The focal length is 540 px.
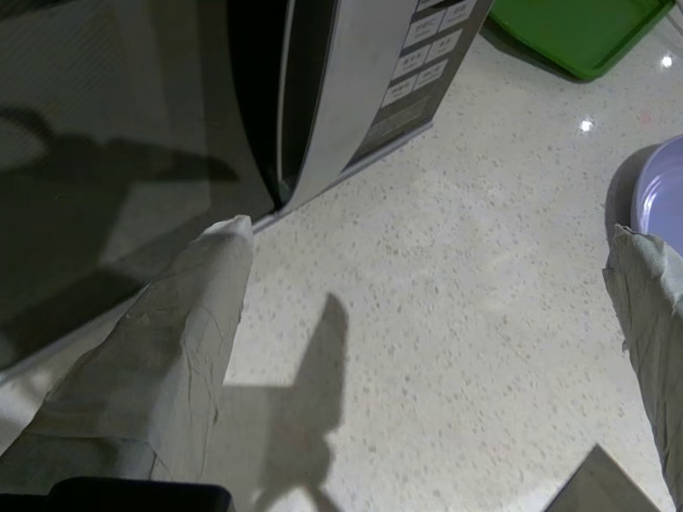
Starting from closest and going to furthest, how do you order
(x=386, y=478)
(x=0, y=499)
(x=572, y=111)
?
1. (x=0, y=499)
2. (x=386, y=478)
3. (x=572, y=111)

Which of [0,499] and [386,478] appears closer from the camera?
[0,499]

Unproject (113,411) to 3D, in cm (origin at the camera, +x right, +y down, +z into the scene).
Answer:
(-3.1, 2.2, 7.6)

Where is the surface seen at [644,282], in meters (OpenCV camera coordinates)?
(0.060, 0.005, 0.102)

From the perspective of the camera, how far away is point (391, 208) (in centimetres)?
33.9

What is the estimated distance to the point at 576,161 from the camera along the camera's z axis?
383mm

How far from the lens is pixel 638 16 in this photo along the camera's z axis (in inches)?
18.77

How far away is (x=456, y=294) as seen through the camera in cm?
32.2

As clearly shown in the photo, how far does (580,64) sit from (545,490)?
33.3 cm

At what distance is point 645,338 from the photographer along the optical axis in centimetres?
9.9

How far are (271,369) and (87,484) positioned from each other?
0.727 feet

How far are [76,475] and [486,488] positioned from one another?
254 millimetres

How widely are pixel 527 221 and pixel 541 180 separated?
3.8 centimetres

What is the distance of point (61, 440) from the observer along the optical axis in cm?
7.2

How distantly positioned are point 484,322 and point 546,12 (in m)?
0.289

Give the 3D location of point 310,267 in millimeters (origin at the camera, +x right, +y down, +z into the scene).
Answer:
(-18, 7, 314)

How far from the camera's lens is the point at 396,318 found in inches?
12.16

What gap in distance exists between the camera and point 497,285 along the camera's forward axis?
329mm

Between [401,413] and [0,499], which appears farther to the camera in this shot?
[401,413]

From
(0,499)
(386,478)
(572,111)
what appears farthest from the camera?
(572,111)

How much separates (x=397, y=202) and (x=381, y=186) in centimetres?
1.4

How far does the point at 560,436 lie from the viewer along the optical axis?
295 mm
